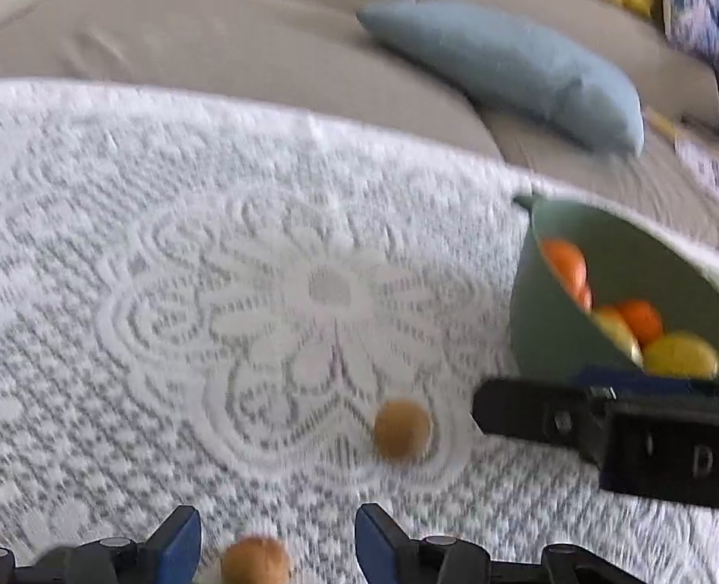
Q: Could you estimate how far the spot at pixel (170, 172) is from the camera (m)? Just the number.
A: 0.395
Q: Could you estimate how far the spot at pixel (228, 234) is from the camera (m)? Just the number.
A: 0.353
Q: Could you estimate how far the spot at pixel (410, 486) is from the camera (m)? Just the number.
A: 0.247
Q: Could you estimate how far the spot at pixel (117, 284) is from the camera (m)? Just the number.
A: 0.288
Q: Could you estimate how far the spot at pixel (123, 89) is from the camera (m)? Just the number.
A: 0.494
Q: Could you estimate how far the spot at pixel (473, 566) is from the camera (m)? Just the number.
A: 0.091
